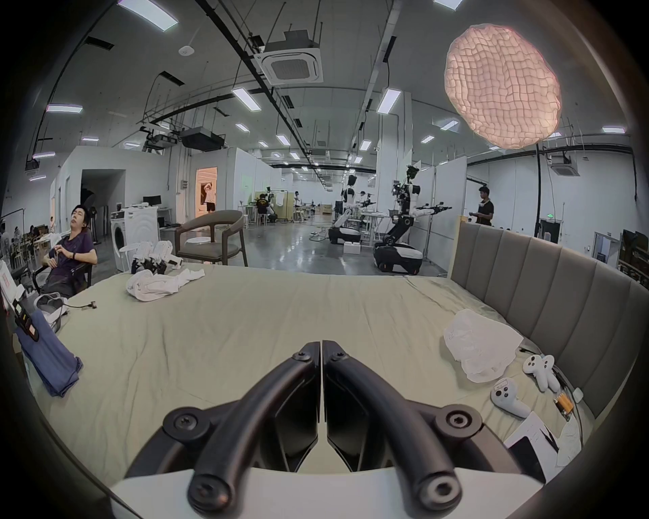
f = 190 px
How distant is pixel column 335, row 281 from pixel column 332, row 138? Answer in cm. 808.1 centimeters
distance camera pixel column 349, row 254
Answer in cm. 348.6 centimeters
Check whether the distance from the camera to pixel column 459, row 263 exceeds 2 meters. nope
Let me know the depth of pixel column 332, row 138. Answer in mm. 7068 millimeters
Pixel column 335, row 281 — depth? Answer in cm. 92.1 centimeters
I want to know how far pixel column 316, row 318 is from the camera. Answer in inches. 23.8 inches
